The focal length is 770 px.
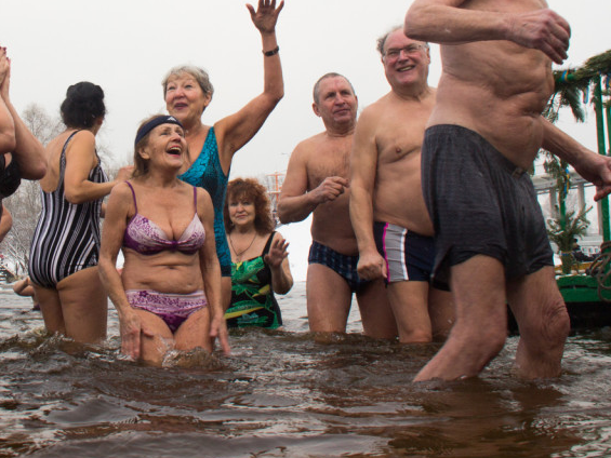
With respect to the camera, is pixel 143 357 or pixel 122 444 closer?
pixel 122 444

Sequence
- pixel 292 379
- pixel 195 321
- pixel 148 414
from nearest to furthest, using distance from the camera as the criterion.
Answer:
pixel 148 414, pixel 292 379, pixel 195 321

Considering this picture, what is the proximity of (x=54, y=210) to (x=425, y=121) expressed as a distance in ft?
8.16

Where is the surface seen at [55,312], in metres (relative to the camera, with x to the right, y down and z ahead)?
(-1.69, 0.57, 5.08)

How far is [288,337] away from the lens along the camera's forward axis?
19.0 ft

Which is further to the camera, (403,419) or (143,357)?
(143,357)

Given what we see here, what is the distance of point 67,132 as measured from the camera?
5.05 m

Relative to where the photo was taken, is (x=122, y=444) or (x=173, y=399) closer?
(x=122, y=444)

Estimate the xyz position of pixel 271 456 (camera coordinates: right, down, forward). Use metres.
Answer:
(-0.10, 0.65, 2.25)

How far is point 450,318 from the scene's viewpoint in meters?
5.00

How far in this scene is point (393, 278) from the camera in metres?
4.71

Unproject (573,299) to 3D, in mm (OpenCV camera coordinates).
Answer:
(2750, 718, 8417)

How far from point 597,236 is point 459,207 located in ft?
228

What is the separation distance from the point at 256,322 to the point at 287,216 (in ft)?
5.06

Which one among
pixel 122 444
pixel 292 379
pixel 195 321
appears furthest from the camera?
pixel 195 321

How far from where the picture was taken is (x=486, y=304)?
10.4ft

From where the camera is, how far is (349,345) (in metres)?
5.07

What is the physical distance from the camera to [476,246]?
10.4 ft

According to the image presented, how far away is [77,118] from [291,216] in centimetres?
167

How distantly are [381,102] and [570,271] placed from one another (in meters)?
7.38

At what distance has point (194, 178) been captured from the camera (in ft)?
16.7

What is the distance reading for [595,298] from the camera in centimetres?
824

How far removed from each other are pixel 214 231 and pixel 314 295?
931 millimetres
